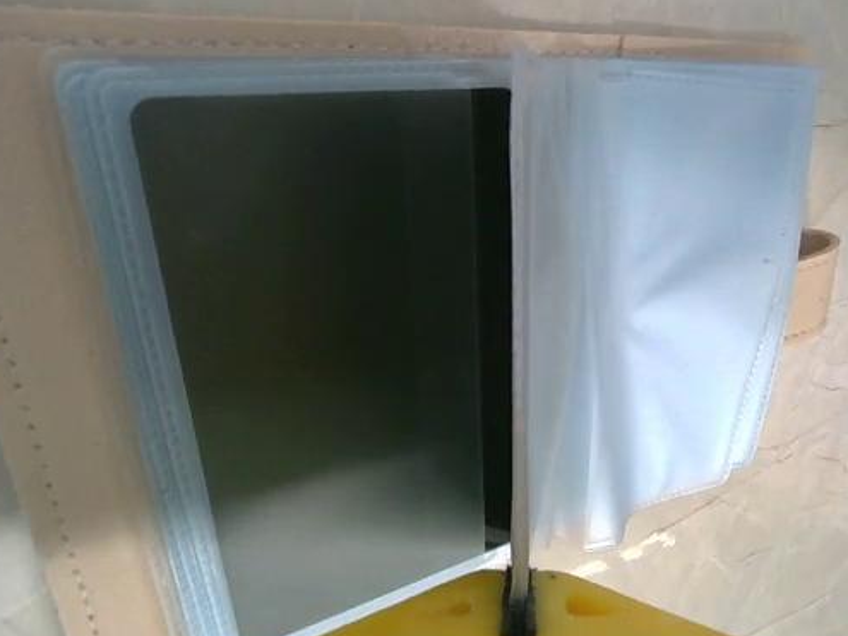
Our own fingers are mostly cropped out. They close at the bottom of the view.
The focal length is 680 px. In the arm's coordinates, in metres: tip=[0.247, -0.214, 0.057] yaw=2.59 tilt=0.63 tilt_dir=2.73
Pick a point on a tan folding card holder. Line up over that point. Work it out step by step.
Tan folding card holder: pixel (28, 367)
Going straight down, the gripper lands at: (391, 482)
Offset right in the picture ≈ -0.048 m
Offset up in the picture ≈ 0.034 m
Picture right, in the arm's axes = (cos(yaw), sin(yaw)) = (cos(2.59), sin(2.59)) = (-0.852, 0.524)
Picture up, in the arm's axes = (-sin(yaw), cos(yaw)) = (-0.524, -0.852)
Move = offset right · picture right + offset up · picture up = -0.048 · (-0.852, 0.524) + 0.034 · (-0.524, -0.852) = (0.023, -0.054) m
New position = tip + move = (0.247, -0.214) + (0.023, -0.054) = (0.270, -0.268) m
Distance to move = √(0.023² + (-0.054)²) = 0.059 m
Lined up before moving (within 0.02 m)? 0.059 ≥ 0.02, so no
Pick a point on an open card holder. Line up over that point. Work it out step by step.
Open card holder: pixel (662, 282)
Going straight down, the gripper lands at: (391, 482)
Offset right in the picture ≈ 0.056 m
Offset up in the picture ≈ 0.031 m
Picture right, in the arm's axes = (cos(yaw), sin(yaw)) = (cos(2.59), sin(2.59)) = (-0.852, 0.524)
Picture up, in the arm's axes = (-sin(yaw), cos(yaw)) = (-0.524, -0.852)
Move = offset right · picture right + offset up · picture up = 0.056 · (-0.852, 0.524) + 0.031 · (-0.524, -0.852) = (-0.064, 0.003) m
New position = tip + move = (0.247, -0.214) + (-0.064, 0.003) = (0.183, -0.211) m
Distance to move = √((-0.064)² + 0.003²) = 0.064 m
Lined up before moving (within 0.02 m)? 0.064 ≥ 0.02, so no
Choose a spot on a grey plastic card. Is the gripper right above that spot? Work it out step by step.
Grey plastic card: pixel (317, 367)
Going straight down, the gripper lands at: (391, 482)
Offset right in the picture ≈ -0.011 m
Offset up in the picture ≈ 0.026 m
Picture right, in the arm's axes = (cos(yaw), sin(yaw)) = (cos(2.59), sin(2.59)) = (-0.852, 0.524)
Picture up, in the arm's axes = (-sin(yaw), cos(yaw)) = (-0.524, -0.852)
Move = offset right · picture right + offset up · picture up = -0.011 · (-0.852, 0.524) + 0.026 · (-0.524, -0.852) = (-0.004, -0.028) m
New position = tip + move = (0.247, -0.214) + (-0.004, -0.028) = (0.243, -0.242) m
Distance to move = √((-0.004)² + (-0.028)²) = 0.028 m
Lined up (within 0.02 m)? 0.028 ≥ 0.02, so no
